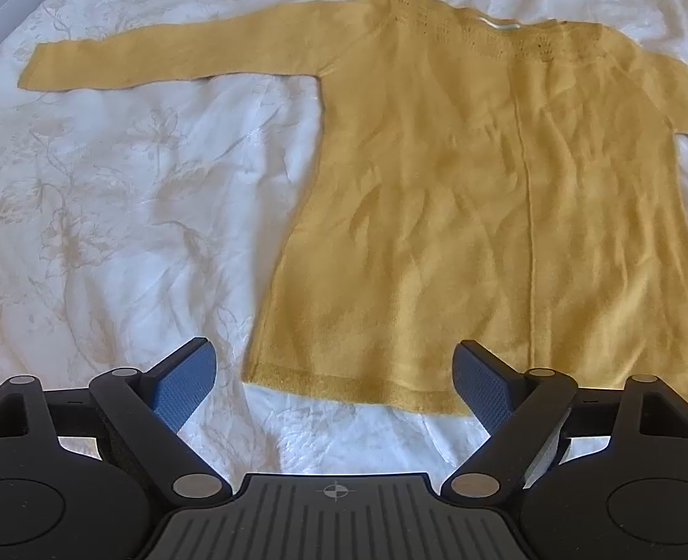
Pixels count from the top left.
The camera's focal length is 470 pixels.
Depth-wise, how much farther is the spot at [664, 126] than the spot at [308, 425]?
approx. 4.0 inches
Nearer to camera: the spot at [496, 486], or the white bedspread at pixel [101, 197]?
the spot at [496, 486]
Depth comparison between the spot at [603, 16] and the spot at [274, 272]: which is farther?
the spot at [603, 16]
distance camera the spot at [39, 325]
approx. 13.7 inches
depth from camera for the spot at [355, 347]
approx. 13.2 inches
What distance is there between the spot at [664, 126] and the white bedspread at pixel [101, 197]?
approx. 23.4 inches
